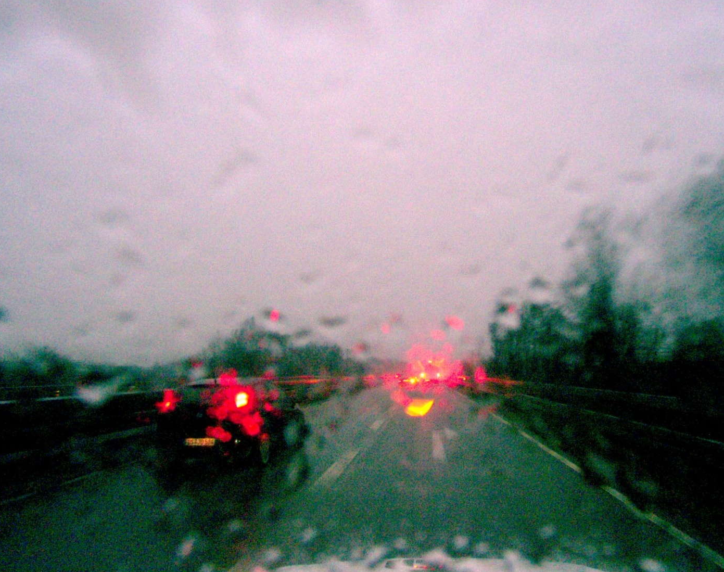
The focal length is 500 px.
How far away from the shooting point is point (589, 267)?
60.9 feet

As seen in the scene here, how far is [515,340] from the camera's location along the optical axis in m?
40.6

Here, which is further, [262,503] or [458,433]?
[458,433]

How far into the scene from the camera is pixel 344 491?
641 cm

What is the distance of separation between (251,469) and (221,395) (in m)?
1.15

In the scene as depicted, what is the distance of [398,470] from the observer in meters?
7.25

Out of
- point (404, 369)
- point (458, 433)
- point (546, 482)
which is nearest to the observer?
point (546, 482)

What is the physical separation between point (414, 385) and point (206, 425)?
42.6 meters

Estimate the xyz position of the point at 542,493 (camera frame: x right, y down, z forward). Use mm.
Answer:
(2215, 2497, 5702)

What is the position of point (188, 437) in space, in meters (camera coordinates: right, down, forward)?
(-2.23, 1.95, 6.62)

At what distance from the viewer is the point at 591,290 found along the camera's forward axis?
19.7 meters

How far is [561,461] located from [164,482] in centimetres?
608

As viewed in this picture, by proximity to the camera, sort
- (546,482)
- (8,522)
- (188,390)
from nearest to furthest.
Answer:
(8,522) → (546,482) → (188,390)

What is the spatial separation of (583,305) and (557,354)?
889cm

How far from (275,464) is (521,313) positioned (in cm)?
3568

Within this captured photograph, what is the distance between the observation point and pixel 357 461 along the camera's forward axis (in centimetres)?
816

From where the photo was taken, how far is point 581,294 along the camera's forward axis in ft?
63.8

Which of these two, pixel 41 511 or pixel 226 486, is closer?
pixel 41 511

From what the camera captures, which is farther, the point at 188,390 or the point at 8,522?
the point at 188,390

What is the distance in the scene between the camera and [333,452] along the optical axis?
29.0 feet

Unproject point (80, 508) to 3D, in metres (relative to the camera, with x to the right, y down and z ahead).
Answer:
(-3.26, 2.58, 5.98)

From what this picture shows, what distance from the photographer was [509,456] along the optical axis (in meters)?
7.88

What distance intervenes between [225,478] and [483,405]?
15.4 m
